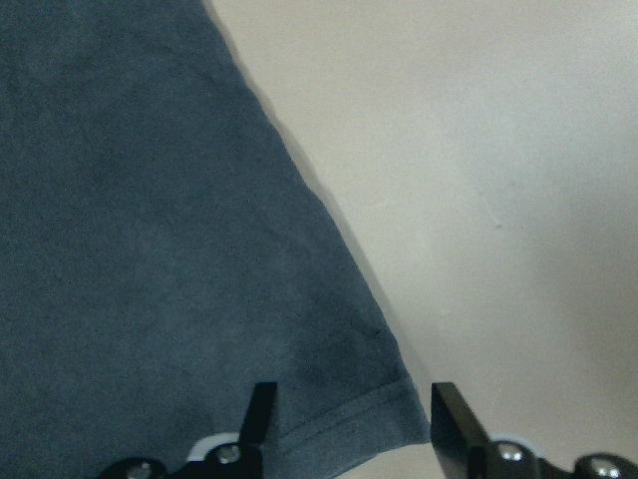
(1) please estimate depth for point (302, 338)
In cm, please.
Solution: 19.8 cm
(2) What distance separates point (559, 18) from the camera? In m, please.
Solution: 0.223 m
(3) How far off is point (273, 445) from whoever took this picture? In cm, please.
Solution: 12.4 cm
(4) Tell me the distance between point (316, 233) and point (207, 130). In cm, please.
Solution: 7.1 cm
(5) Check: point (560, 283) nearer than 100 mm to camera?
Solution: no
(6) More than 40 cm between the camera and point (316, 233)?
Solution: no
